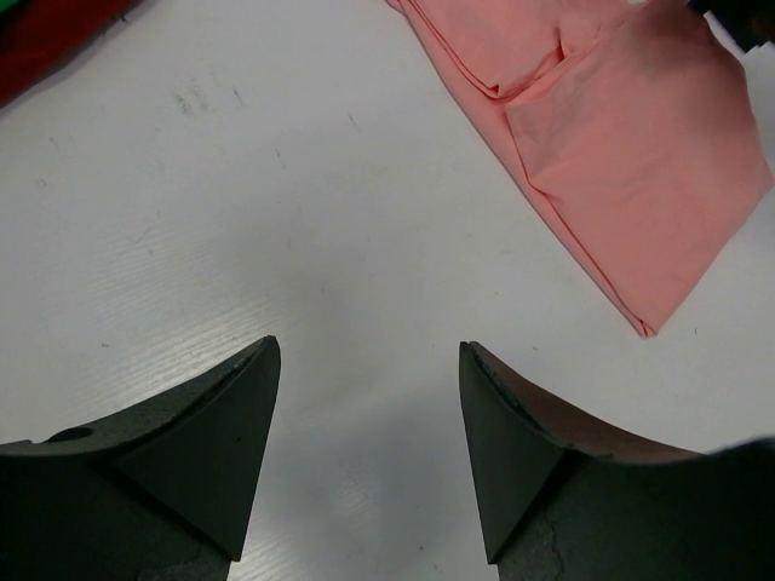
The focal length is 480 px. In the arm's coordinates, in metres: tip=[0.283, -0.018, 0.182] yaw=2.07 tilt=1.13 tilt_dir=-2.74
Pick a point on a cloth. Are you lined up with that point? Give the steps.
Cloth: at (612, 105)
Spot straight below the gripper: (326, 382)
Error right in the picture ≈ 0.211 m
Error up in the picture ≈ 0.216 m
Picture right, in the arm's axes = (cos(yaw), sin(yaw)) = (cos(2.07), sin(2.07)) = (-0.479, 0.878)
Picture up, in the arm's axes = (-sin(yaw), cos(yaw)) = (-0.878, -0.479)
Move = error right * picture right + error up * picture up = 0.211 * (-0.479, 0.878) + 0.216 * (-0.878, -0.479) = (-0.291, 0.082) m
Goal = tip + move = (0.283, -0.018) + (-0.291, 0.082) = (-0.008, 0.064) m
Distance to move = sqrt((-0.291)^2 + 0.082^2) = 0.302 m
Lined up (within 0.02 m)? 0.302 >= 0.02, so no
